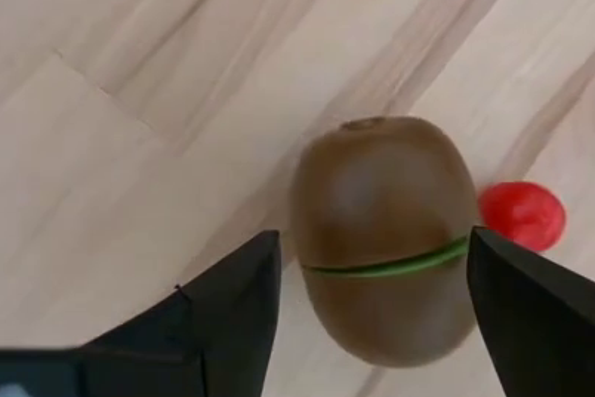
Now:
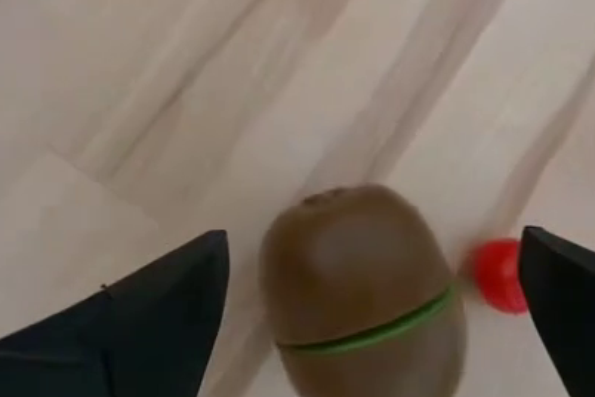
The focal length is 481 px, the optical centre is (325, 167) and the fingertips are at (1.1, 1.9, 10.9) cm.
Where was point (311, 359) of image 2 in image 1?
[333, 282]
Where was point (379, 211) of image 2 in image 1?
[419, 142]
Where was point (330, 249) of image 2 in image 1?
[366, 176]
